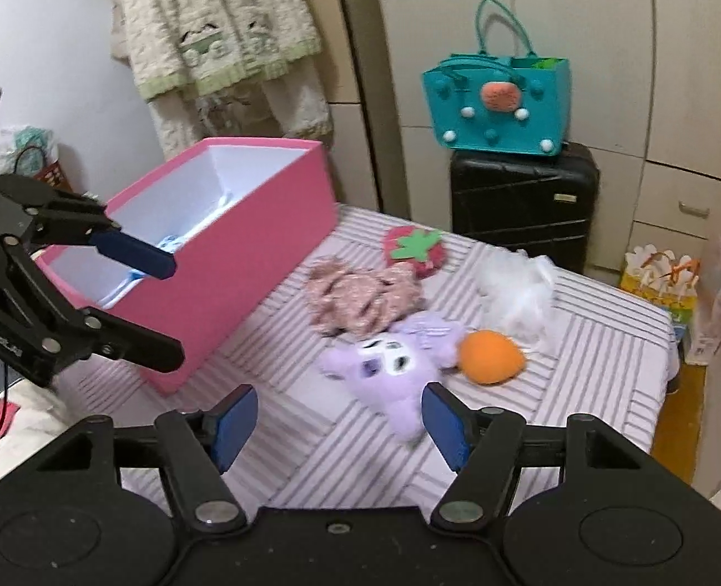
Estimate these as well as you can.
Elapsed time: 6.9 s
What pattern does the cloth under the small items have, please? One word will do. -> Striped
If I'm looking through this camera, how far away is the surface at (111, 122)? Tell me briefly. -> Estimated at 1309 millimeters.
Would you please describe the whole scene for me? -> A robot's grippers are positioned around a table or bed-like surface holding several small soft items, including a purple plush toy, an orange object and a pink scrunched fabric item. A pink open box stands to the left. In the background there are pale cabinets, hanging clothes and a teal bag on a black case.
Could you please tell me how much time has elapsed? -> The elapsed time is 6.9 seconds.
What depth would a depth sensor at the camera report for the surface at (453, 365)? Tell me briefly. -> Close to 301 millimeters.
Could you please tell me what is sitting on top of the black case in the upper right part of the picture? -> It is a teal bag with handles and round decorations on its front.
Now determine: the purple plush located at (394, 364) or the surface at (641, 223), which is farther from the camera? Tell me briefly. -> The surface at (641, 223) is farther.
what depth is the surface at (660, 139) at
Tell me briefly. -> Somewhere near 790 millimeters.
